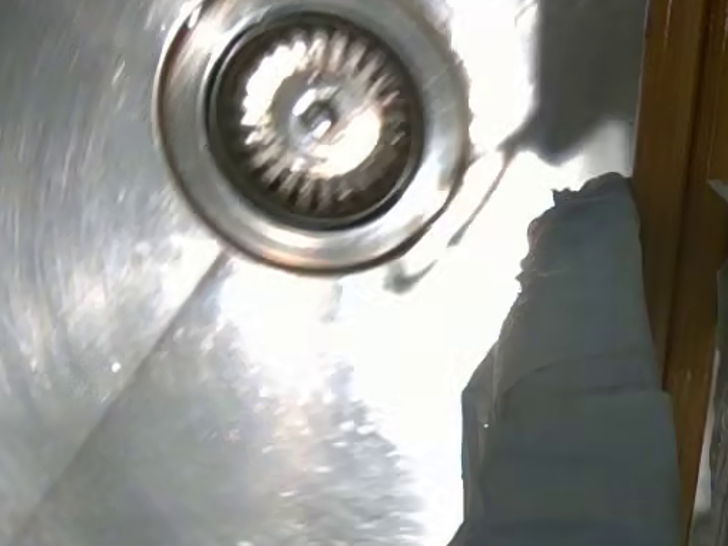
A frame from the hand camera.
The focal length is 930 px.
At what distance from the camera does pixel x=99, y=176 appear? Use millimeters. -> 389 millimeters
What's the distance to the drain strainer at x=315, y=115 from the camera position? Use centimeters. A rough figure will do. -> 37 centimeters
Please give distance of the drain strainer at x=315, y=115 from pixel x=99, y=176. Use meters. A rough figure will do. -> 0.09 meters
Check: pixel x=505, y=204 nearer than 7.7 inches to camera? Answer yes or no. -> no
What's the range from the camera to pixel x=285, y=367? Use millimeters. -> 390 millimeters
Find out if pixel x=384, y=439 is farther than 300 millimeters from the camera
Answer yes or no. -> yes
